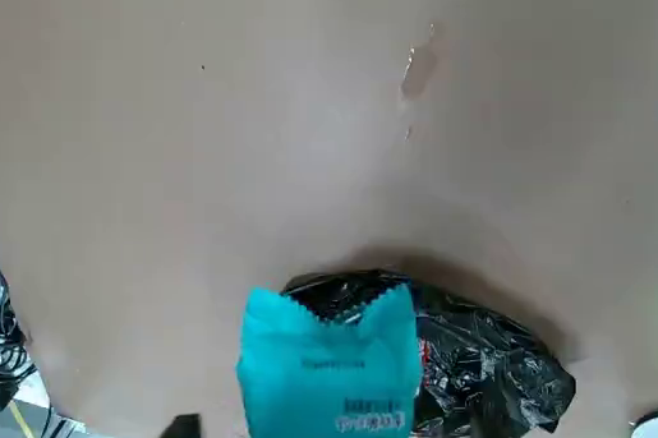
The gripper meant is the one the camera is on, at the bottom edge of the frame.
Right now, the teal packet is 55 mm from the gripper tips.
